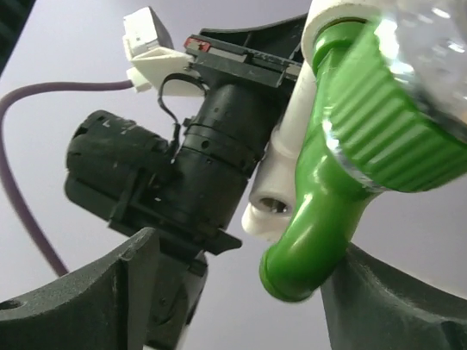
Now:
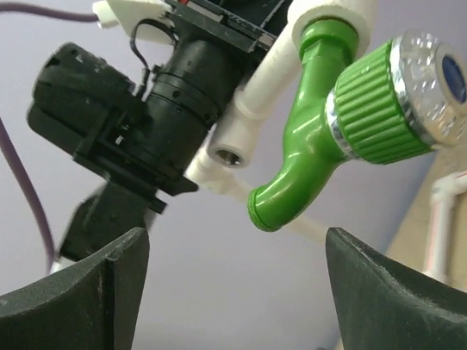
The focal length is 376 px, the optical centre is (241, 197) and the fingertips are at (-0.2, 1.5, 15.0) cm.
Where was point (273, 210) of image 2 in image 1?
[286, 273]
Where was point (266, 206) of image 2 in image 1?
[277, 268]
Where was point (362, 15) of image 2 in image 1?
[381, 8]
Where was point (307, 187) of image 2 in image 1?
[328, 237]
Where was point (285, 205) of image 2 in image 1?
[299, 267]
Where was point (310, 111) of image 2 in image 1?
[316, 137]
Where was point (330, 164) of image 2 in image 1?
[353, 202]
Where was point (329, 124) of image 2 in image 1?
[332, 148]
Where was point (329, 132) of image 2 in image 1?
[335, 159]
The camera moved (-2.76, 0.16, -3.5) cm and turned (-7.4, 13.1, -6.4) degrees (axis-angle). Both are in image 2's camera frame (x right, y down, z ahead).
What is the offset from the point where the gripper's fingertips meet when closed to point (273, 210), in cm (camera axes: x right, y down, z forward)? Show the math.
In image 1: (286, 273)
Lens distortion: small
With the camera's turn undone = (286, 273) rotated by (7.4, -13.1, 6.4) degrees = (194, 223)
Parallax in x = 194 - 273 = -79 px
Pixels from centre = 194 - 241 = -47 px
Depth = (focal length * move right - pixels from centre * move ahead) / parallax = (376 * (-2.76) - (-47) * (-3.5)) / (-79) = (-1037.76 - 164.5) / (-79) = -1202.26 / (-79) = 15.2 cm
Right of the camera = (x - centre x) * depth / focal length = (273 - 241) * 15.2 / 376 = 1.3 cm
Down from the camera = (y - centre y) * depth / focal length = (210 - 197) * 15.2 / 376 = 0.5 cm
From the fingertips = (right, down, depth) - fingertips = (1.3, 0.5, 15.2) - (-0.2, 1.5, 15.0) = (1.5, -1.0, 0.2) cm
Between the fingers? maybe
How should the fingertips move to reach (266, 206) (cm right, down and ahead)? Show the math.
In image 1: (277, 268)
Lens distortion: small
With the camera's turn undone = (277, 268) rotated by (7.4, -13.1, 6.4) degrees = (185, 218)
Parallax in x = 185 - 266 = -81 px
Pixels from centre = 185 - 241 = -56 px
Depth = (focal length * move right - pixels from centre * move ahead) / parallax = (376 * (-2.76) - (-56) * (-3.5)) / (-81) = (-1037.76 - 196) / (-81) = -1233.76 / (-81) = 15.2 cm
Right of the camera = (x - centre x) * depth / focal length = (266 - 241) * 15.2 / 376 = 1.0 cm
Down from the camera = (y - centre y) * depth / focal length = (206 - 197) * 15.2 / 376 = 0.4 cm
From the fingertips = (right, down, depth) - fingertips = (1.0, 0.4, 15.2) - (-0.2, 1.5, 15.0) = (1.2, -1.1, 0.2) cm
Between the fingers? maybe
